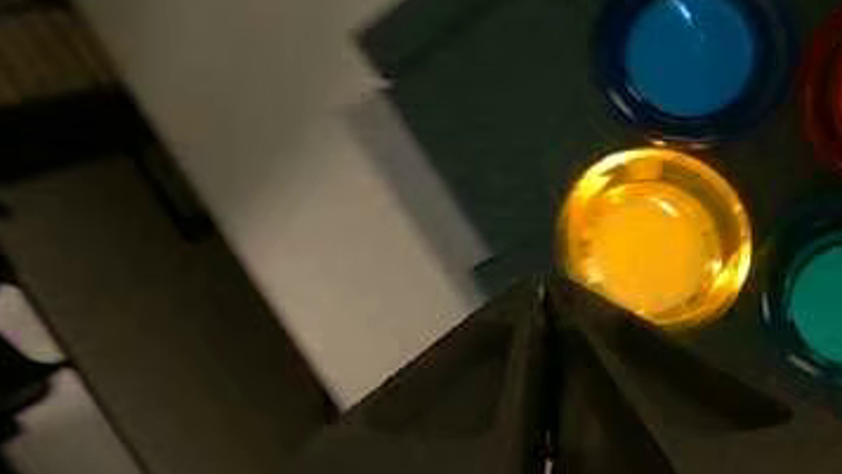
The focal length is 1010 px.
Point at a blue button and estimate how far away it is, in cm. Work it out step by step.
Position in the image: (689, 41)
Endpoints: (626, 51), (758, 51)
Size in pixels = 758 - 626 = 132 px
True size ≈ 2.1 cm
Depth = focal length · true size / size in pixels = 1010 · 2.1 / 132 = 16.1 cm
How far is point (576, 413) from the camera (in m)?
0.116
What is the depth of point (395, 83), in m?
0.192
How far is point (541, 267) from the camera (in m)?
0.189
